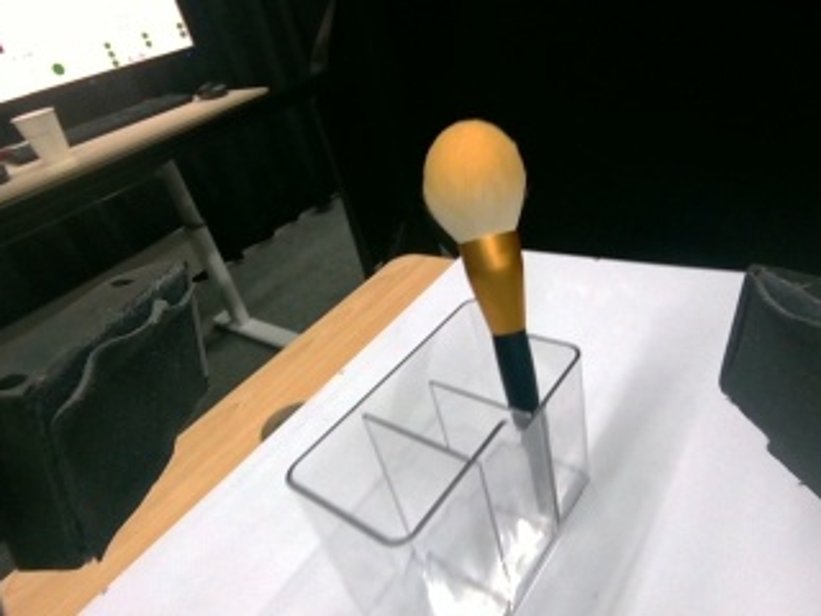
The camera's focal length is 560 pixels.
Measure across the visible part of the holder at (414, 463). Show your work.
True span ≈ 11.1 cm
Edge pixels: (380, 385), (542, 557)
Apparent span = √((542 − 380)² + (557 − 385)²) = 236 px
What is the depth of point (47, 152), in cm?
106.4
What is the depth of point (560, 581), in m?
0.25
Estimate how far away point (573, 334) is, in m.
0.40
